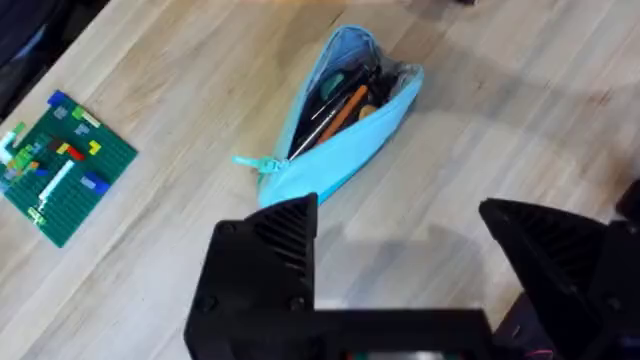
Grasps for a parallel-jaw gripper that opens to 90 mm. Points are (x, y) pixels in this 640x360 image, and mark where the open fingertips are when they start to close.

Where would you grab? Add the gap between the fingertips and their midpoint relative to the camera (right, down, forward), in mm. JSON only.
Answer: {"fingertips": [[90, 195], [108, 172]], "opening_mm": 37, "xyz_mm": [-293, 0, 490]}

